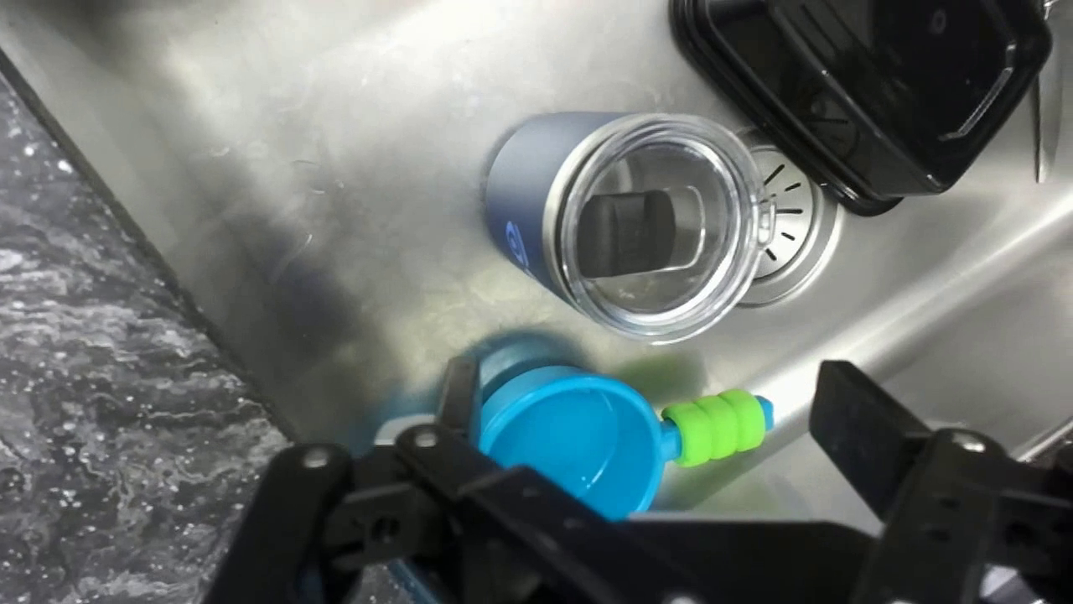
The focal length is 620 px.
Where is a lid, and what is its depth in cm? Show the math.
Pixel: (660, 240)
Edges: (609, 326), (717, 124)
Span in the image = √((717 - 609)² + (326 - 124)²) = 229 px
Physical span ≈ 9.0 cm
Distance = focal length × physical span / span in the image = 620 × 9.0 / 229 = 24.4 cm
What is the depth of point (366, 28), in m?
0.286
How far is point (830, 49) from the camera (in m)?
0.312
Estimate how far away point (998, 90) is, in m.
0.352
